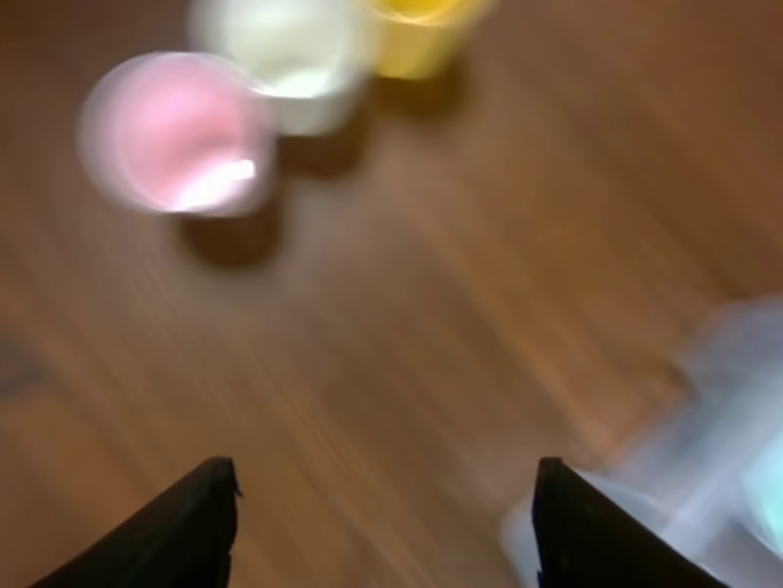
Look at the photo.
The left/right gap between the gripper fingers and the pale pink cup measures 5 in left.
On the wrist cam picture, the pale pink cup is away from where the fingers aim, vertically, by 1 in up.
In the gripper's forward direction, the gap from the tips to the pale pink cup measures 9 in.
